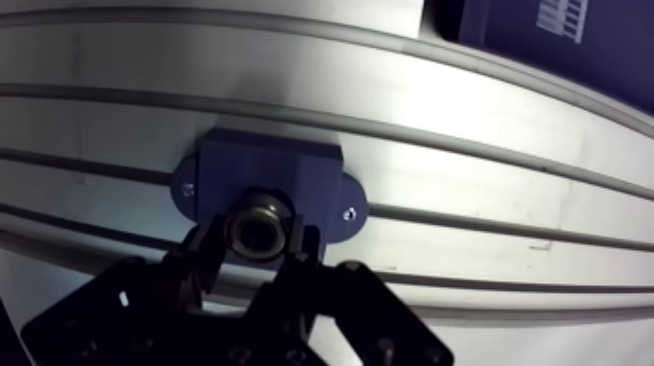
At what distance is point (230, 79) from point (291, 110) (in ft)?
0.127

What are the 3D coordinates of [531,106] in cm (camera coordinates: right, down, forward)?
(12.9, -5.4, 20.1)

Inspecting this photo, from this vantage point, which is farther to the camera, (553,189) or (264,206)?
(553,189)

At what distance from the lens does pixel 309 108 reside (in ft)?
0.662

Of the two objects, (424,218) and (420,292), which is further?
(420,292)

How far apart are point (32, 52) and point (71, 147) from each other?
73 millimetres

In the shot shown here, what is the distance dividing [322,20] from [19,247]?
0.290 m

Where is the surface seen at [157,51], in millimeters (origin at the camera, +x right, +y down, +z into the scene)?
(-94, -80, 185)

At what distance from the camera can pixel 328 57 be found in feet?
0.624

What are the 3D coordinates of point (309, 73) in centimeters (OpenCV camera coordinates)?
(-0.7, -6.4, 19.4)

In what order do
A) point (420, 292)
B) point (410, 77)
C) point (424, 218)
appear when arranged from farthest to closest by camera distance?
1. point (420, 292)
2. point (424, 218)
3. point (410, 77)

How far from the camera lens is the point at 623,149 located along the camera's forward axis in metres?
0.211

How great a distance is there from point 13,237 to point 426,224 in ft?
1.087

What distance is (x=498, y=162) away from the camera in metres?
0.218

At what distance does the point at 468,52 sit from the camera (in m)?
0.191

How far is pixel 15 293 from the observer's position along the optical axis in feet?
0.808

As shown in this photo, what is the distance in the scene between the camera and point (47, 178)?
0.216 metres

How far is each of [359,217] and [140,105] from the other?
14.7 centimetres

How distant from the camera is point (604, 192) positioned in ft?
0.744

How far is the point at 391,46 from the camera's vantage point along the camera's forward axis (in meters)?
0.192

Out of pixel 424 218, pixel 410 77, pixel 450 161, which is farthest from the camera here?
pixel 424 218

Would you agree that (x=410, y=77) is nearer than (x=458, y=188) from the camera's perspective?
Yes
